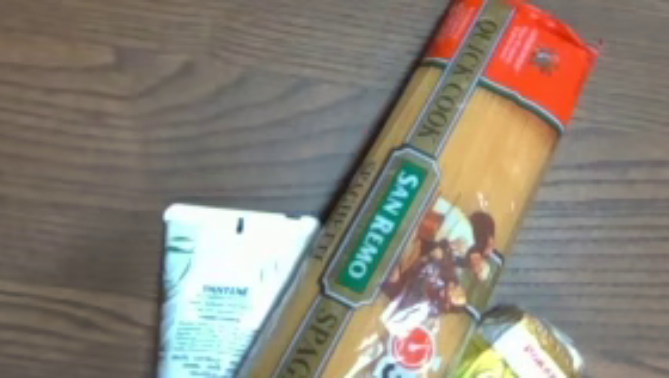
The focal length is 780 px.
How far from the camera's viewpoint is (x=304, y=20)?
41.7cm

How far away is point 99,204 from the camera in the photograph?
1.285ft

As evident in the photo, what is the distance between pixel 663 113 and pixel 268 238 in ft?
0.76

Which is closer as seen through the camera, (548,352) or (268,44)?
(548,352)

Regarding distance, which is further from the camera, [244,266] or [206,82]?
[206,82]

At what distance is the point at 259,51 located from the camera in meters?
0.41

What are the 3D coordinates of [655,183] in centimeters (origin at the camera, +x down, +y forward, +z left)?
(-0.3, 42.1, -17.8)

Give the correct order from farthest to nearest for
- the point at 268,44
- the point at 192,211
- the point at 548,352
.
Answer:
the point at 268,44 > the point at 192,211 > the point at 548,352

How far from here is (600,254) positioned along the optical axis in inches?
16.20

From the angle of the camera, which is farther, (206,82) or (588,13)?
(588,13)

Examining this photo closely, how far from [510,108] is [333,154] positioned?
9.4 centimetres

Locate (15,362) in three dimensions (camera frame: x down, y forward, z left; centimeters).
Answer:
(7.9, 37.7, 14.8)

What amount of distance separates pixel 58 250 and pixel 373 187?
0.16 m

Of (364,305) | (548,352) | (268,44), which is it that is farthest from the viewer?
(268,44)

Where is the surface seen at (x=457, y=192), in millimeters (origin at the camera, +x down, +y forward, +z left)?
(1, 359, -57)

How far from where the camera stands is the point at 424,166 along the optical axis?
0.36m

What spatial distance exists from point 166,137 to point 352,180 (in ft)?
0.33

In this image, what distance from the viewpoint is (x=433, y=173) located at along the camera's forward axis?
359mm

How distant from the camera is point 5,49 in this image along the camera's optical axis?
39.9 centimetres

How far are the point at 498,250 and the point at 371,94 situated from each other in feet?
0.36

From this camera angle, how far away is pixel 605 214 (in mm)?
415

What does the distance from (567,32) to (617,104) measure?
0.187 feet

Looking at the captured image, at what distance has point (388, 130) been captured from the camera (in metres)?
0.38
